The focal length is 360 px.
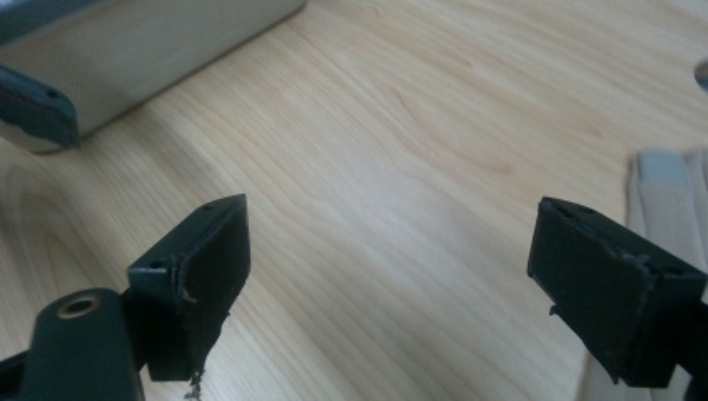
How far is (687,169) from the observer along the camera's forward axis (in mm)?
212

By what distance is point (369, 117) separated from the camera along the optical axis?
0.245 meters

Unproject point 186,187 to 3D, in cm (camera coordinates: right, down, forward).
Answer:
(-10.3, -0.7, 22.3)

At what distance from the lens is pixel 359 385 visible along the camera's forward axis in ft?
0.540

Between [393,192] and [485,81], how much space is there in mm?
115

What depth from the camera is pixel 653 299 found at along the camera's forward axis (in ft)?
0.204

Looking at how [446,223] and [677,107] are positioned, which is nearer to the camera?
[446,223]

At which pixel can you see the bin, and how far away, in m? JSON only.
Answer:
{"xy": [126, 50], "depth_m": 0.227}

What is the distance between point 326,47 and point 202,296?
0.835 feet

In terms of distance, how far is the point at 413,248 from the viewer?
7.74 inches

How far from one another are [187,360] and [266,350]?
0.117 metres

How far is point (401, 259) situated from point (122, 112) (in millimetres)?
217

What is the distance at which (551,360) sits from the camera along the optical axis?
6.52 inches

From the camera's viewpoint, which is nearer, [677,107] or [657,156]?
[657,156]

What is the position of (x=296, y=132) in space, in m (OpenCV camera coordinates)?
(-0.038, -0.045, 0.241)

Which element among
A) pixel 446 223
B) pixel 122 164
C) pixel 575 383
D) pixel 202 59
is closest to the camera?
pixel 575 383

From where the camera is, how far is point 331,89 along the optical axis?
260 millimetres

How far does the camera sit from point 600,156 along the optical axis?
22.0cm
